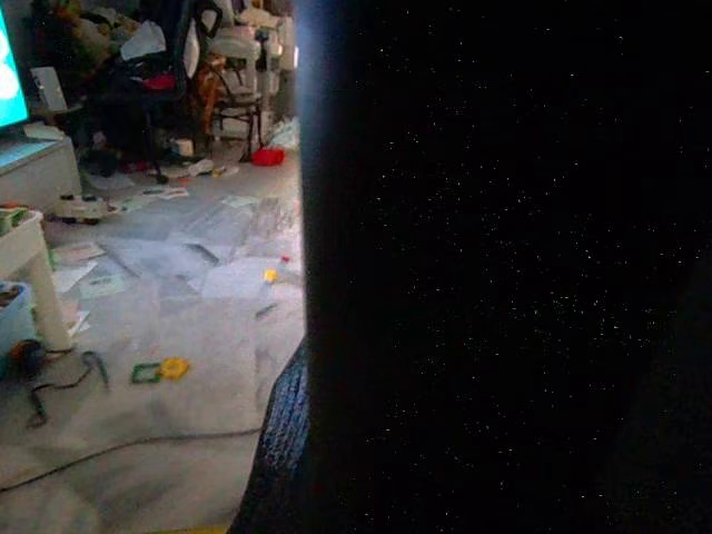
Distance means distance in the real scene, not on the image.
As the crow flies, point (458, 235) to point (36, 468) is 1190 mm.
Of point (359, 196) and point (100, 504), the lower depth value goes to point (359, 196).
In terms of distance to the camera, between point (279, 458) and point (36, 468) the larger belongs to point (36, 468).
